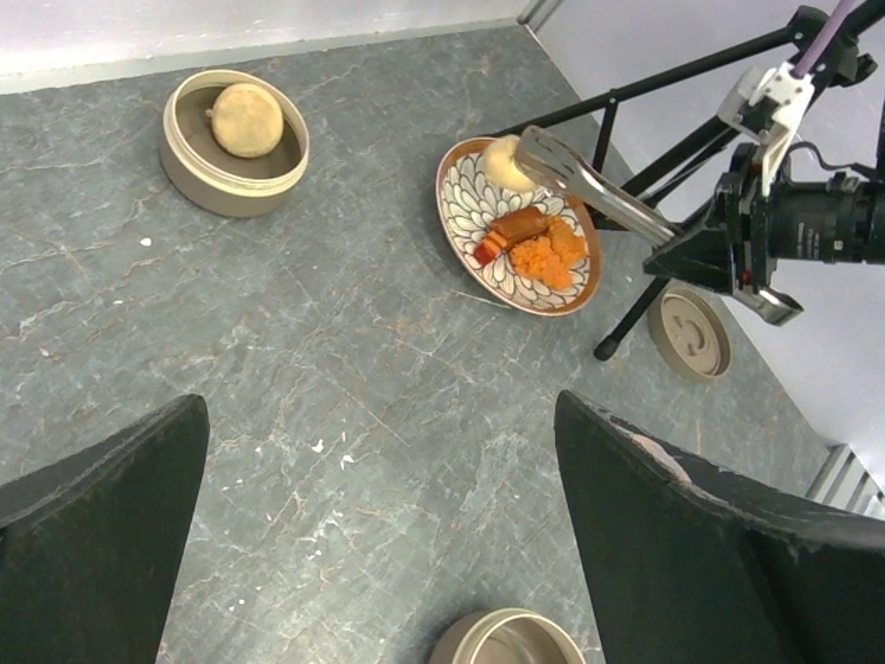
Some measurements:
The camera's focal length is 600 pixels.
how far forward along the tool axis is the food at pixel x=248, y=113 relative to the finger tips
I need it in millimetres. Number only.
365
For the next grasp on the food at pixel x=248, y=113, shift left or shift right?
left
